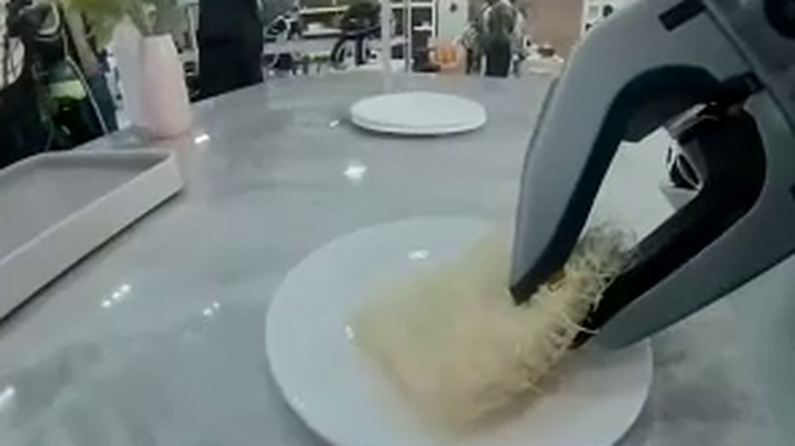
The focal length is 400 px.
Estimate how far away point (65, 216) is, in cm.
27.3
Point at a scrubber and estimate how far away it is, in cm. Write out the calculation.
Location: (457, 350)
Edge pixels: (390, 381), (615, 260)
Apparent size = sqrt((615 - 390)**2 + (381 - 260)**2) = 255 px
Real size ~ 8.4 cm
Depth = focal length * real size / apparent size = 400 * 8.4 / 255 = 13.2 cm
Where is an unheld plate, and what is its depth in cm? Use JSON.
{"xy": [318, 361], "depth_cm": 15.2}
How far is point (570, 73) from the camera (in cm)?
11.0
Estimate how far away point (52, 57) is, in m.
0.97
